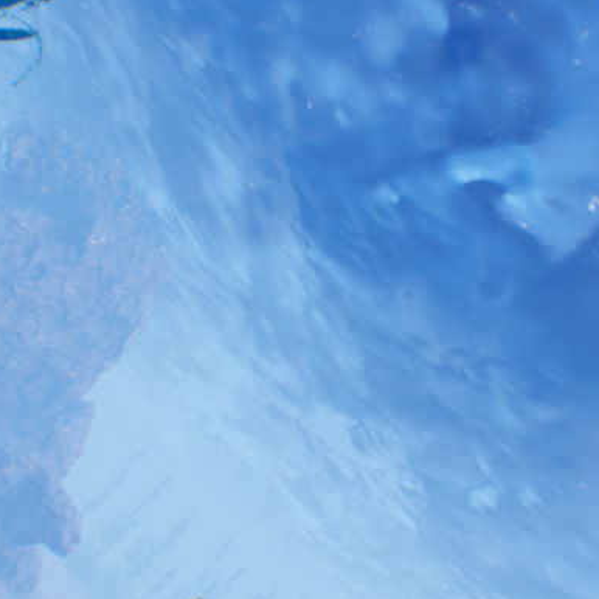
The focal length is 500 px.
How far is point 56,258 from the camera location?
779 inches

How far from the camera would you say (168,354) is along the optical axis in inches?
1443

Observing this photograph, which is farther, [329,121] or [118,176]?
[118,176]

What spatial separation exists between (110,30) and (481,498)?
20.6m

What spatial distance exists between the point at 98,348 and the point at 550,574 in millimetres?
19905

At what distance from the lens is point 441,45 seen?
9.05 metres

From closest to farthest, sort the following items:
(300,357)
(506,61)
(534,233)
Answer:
(506,61), (534,233), (300,357)

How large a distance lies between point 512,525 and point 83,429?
17862 millimetres

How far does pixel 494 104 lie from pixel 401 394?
11001 mm

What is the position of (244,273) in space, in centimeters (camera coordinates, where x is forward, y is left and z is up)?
(2028, 221, 105)

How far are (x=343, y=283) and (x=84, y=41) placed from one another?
41.7 ft

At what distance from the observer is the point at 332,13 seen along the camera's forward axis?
10231mm

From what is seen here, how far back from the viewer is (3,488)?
1695cm

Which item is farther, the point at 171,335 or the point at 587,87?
the point at 171,335

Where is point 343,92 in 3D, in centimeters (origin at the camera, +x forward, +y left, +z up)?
(1126, -103, 473)

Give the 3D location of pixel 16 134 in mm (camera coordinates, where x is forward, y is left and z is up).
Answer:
(19432, 10873, 6370)

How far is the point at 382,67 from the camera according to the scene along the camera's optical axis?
10185mm

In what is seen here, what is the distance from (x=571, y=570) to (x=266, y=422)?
1782 cm

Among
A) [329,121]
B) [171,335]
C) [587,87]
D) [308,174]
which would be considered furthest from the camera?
[171,335]

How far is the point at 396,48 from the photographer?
972 cm

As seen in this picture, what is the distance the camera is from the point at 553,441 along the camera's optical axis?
44.2 feet

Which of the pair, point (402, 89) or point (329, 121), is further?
point (329, 121)

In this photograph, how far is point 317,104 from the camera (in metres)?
12.0
